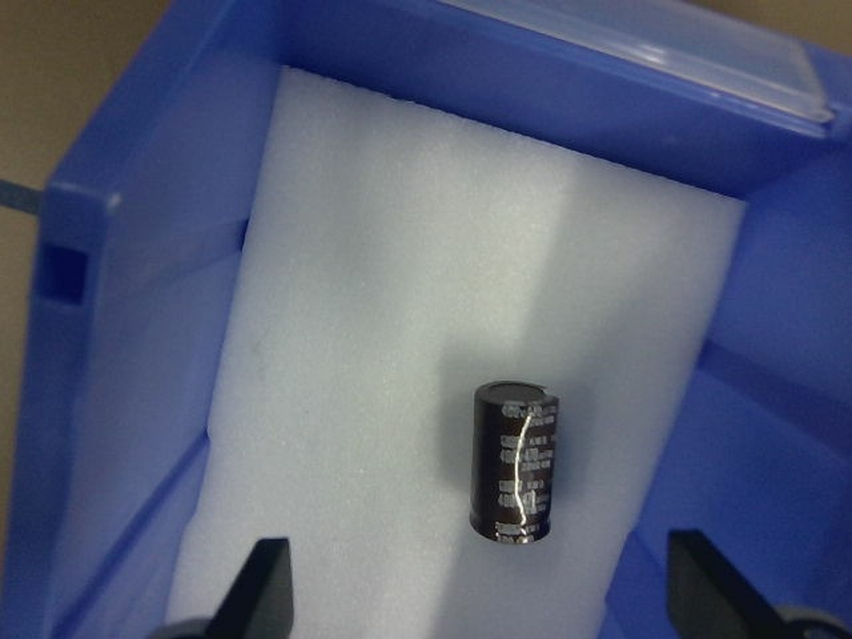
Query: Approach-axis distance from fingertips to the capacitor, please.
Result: 73 millimeters
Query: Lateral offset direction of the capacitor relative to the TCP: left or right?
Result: right
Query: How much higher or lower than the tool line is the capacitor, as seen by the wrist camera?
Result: up 16 millimeters
